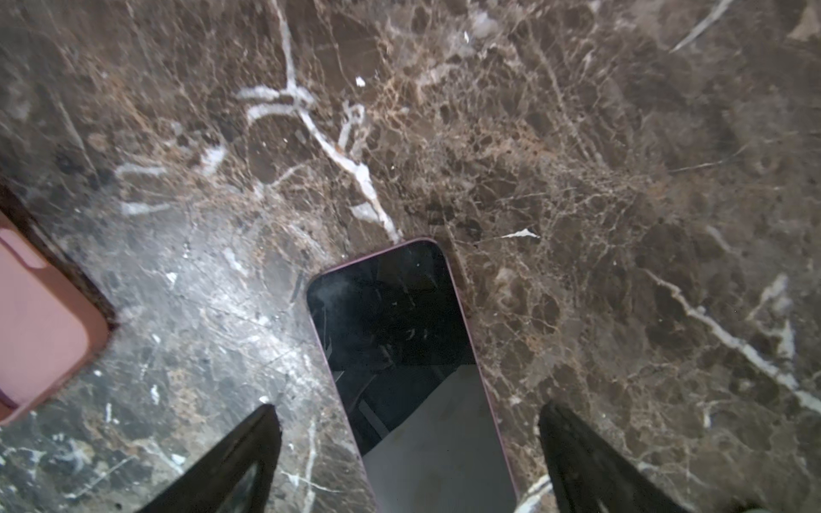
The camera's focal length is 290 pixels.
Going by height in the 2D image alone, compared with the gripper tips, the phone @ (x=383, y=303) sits higher.
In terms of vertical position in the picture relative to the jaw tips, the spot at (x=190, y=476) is further down.
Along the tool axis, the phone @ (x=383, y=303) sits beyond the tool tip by 0.057 m.
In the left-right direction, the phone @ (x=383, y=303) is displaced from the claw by 0.012 m to the left.
